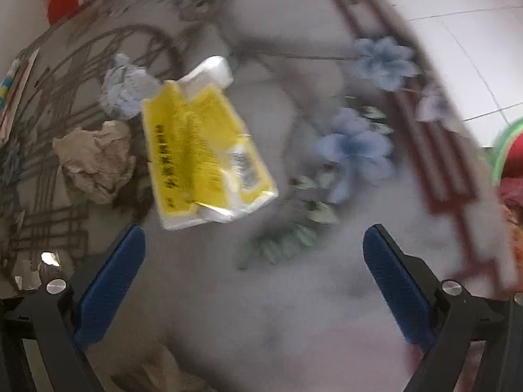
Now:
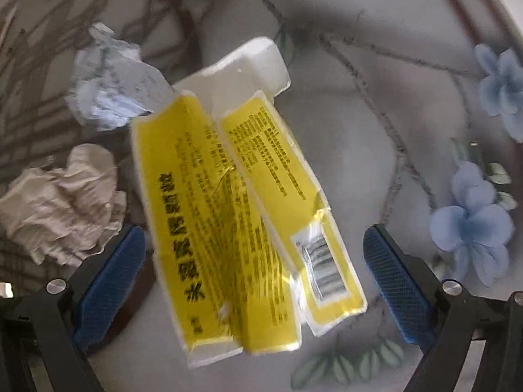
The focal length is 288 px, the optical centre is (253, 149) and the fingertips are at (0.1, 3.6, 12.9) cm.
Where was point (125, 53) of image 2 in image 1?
[137, 71]
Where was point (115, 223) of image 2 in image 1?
[127, 174]
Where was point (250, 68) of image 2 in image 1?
[208, 73]
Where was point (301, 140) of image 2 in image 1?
[236, 106]
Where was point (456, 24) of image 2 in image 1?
[345, 30]
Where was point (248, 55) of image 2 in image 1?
[207, 67]
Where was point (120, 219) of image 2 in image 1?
[130, 171]
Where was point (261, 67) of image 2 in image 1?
[215, 72]
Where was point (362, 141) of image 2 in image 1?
[274, 106]
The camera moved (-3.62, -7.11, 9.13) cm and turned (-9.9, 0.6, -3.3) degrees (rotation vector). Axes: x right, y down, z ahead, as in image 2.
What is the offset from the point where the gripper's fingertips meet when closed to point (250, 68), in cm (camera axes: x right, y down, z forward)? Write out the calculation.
Same point in image 1: (208, 73)
Lens distortion: small
Corrected for the turn = (208, 73) rotated by (9.9, -0.6, 3.3) degrees = (208, 14)
Shift in y = 14 - 68 = -54 px
Pixels from centre = 14 - 149 = -135 px
Depth = (focal length * move down - pixels from centre * move ahead) / shift = (288 * (-7.11) - (-135) * 9.13) / (-54) = (-2047.68 - (-1232.55)) / (-54) = -815.13 / (-54) = 15.1 cm
Right of the camera = (x - centre x) * depth / focal length = (250 - 253) * 15.1 / 288 = -0.2 cm
Down from the camera = (y - centre y) * depth / focal length = (68 - 149) * 15.1 / 288 = -4.2 cm
Offset = (right, down, depth) - fingertips = (-0.2, -4.2, 15.1) - (0.1, 3.6, 12.9) = (-0.3, -7.8, 2.2) cm
Between the fingers? no
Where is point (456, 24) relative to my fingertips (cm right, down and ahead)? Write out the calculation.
Same point in image 1: (345, 30)
Lens distortion: too large to triangulate
Estimated depth ≈ 13.7 cm
Right of the camera ≈ 13.0 cm
Down from the camera ≈ -8.0 cm
Offset = (right, down, depth) - fingertips = (13.0, -8.0, 13.7) - (0.1, 3.6, 12.9) = (12.9, -11.6, 0.8) cm
Between the fingers? no
